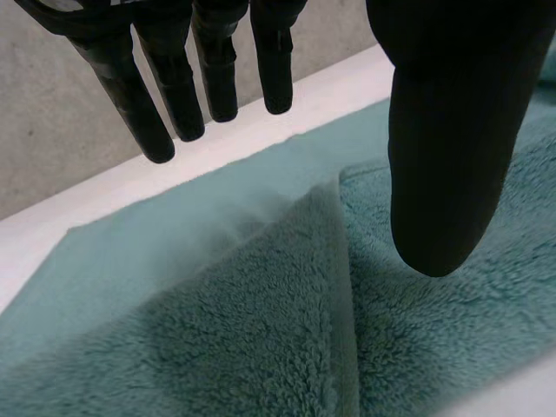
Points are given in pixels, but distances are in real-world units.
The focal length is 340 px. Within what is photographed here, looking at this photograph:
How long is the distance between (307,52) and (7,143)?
546mm

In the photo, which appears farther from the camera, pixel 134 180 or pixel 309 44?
pixel 309 44

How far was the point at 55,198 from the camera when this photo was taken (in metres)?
0.535

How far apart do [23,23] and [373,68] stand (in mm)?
539

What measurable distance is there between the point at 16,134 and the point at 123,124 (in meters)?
0.150

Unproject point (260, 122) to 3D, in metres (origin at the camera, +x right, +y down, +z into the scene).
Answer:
(-0.029, -0.136, 0.526)

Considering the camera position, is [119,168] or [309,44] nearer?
[119,168]

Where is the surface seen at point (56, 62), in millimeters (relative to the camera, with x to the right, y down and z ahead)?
(-333, -223, 505)

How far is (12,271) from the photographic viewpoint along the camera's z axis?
371 mm

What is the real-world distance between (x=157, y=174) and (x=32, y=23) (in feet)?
0.916

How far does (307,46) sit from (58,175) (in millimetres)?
516

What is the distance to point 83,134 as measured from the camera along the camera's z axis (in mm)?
548

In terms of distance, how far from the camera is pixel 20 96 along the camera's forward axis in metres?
0.498

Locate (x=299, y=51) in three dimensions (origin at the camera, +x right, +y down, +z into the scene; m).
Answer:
(0.041, -0.319, 0.678)

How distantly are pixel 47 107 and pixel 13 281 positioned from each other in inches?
11.60

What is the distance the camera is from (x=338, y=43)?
2.340 feet

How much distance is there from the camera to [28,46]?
486mm

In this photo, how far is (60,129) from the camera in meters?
0.532

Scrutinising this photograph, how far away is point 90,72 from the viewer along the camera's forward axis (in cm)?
52.8

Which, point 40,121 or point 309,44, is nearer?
point 40,121

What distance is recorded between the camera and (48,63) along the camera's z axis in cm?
50.1
